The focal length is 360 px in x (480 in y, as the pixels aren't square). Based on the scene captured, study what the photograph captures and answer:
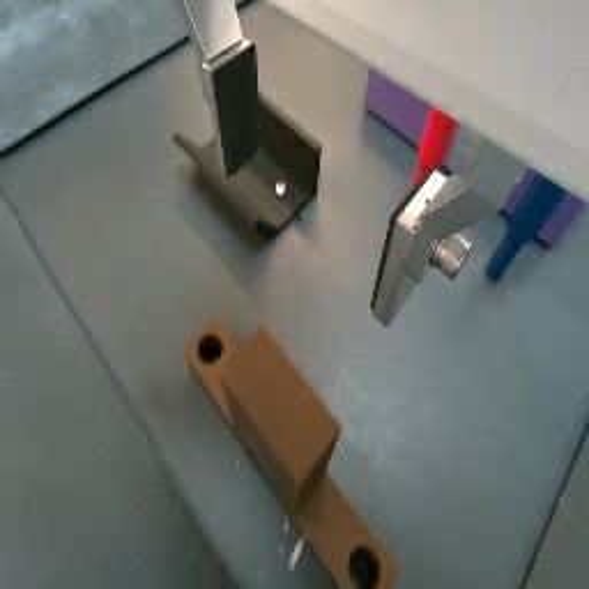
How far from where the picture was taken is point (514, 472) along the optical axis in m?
0.264

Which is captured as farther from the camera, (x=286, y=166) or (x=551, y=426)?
(x=286, y=166)

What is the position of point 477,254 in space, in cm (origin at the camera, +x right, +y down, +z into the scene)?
(18.3, -2.9, 34.4)

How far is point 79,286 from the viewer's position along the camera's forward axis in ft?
1.059

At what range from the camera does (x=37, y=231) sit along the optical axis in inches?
13.68

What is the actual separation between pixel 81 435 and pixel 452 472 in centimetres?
26.0

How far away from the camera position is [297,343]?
304mm

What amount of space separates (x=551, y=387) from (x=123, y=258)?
382 millimetres

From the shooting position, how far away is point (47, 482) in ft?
0.664

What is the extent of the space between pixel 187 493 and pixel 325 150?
292 millimetres

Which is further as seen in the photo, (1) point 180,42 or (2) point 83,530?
(1) point 180,42

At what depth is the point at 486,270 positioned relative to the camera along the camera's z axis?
0.334m

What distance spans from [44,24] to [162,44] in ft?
0.416

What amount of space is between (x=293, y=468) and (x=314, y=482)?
0.157ft

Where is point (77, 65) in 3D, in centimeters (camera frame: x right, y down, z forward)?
(-24.6, -20.0, 41.5)

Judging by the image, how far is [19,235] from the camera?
329 millimetres

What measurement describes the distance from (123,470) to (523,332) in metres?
0.329

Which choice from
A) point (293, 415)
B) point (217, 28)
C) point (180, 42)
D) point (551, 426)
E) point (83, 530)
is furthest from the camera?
point (180, 42)

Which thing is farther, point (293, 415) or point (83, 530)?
point (83, 530)

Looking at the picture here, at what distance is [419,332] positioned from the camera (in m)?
0.310

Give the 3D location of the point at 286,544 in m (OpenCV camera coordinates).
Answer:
(-0.001, 0.128, 0.243)

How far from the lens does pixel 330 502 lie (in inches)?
8.89

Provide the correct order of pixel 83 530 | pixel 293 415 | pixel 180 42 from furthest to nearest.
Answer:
pixel 180 42 > pixel 83 530 > pixel 293 415
